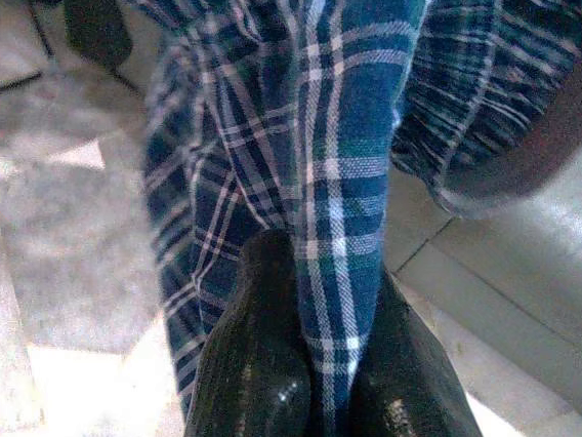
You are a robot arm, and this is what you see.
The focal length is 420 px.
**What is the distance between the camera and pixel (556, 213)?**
about 62.5 centimetres

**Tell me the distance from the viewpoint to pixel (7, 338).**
about 71.4 centimetres

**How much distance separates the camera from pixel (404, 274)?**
about 90.5 centimetres

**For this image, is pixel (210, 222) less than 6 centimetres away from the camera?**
no

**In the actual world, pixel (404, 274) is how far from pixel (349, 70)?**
about 88.7 centimetres

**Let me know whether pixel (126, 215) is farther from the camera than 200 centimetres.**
no

